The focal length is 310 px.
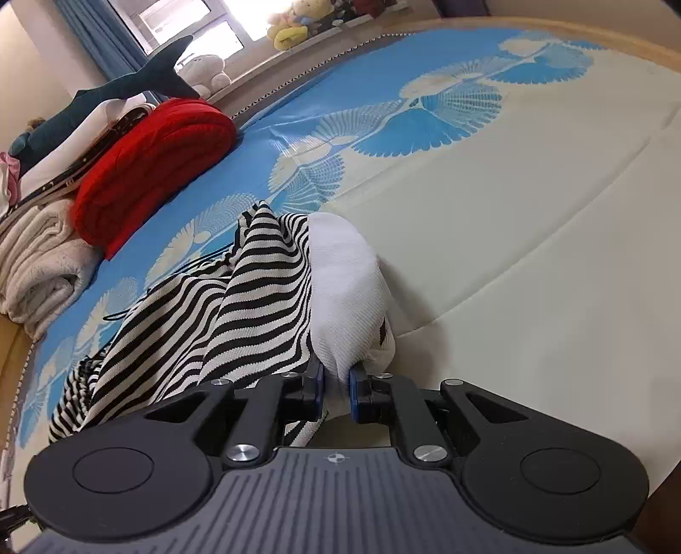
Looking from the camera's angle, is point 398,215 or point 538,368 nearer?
point 538,368

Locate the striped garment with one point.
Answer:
(221, 315)

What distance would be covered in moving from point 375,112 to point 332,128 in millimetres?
88

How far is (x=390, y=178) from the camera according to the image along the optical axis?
35.5cm

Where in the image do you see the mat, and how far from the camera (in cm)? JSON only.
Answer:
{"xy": [532, 239], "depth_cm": 21.7}

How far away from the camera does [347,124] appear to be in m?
0.535

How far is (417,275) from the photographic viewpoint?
25.2 centimetres

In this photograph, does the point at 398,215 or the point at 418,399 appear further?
the point at 398,215

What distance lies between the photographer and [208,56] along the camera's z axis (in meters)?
1.058

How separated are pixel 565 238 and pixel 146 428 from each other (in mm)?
274

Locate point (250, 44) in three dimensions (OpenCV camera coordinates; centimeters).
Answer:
(-54.3, -155.7, 160.1)

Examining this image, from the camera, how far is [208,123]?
759 mm

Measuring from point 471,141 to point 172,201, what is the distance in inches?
31.16

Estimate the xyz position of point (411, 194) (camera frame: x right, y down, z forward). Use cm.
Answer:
(8.1, -9.4, 32.0)

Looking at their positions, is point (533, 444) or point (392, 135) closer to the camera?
point (533, 444)

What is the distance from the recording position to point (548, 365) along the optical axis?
0.160m

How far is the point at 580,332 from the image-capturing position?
0.521ft

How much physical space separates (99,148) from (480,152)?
1.021 meters

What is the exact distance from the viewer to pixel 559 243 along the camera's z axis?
0.661ft
